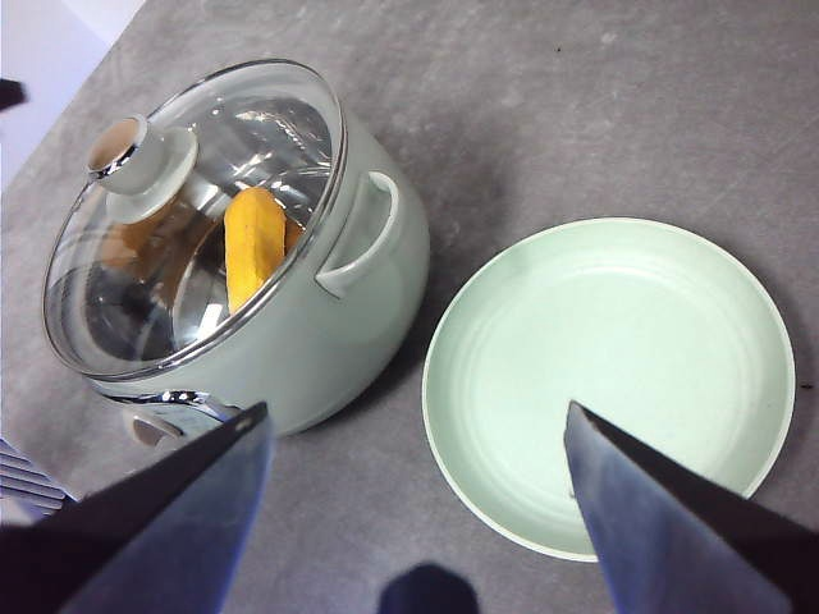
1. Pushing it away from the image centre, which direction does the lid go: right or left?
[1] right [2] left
2
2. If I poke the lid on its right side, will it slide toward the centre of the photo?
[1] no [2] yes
1
